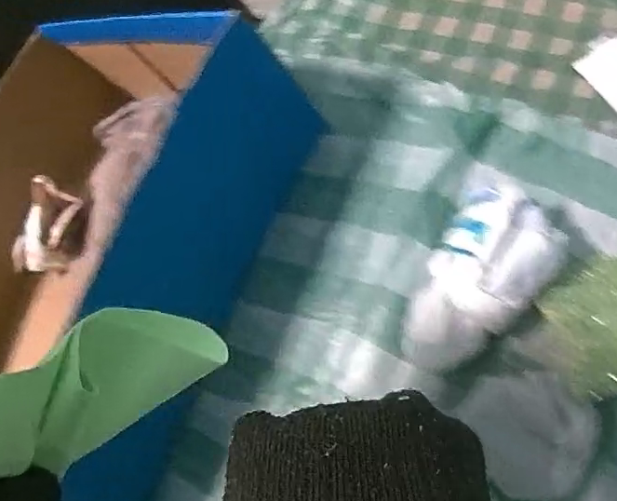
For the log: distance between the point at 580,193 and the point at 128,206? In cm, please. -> around 22.8 cm
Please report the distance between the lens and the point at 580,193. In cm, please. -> around 28.4 cm
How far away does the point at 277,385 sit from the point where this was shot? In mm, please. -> around 314 mm
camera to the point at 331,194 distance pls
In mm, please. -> around 349 mm
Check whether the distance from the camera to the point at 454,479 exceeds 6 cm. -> yes
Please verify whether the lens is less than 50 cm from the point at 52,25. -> yes
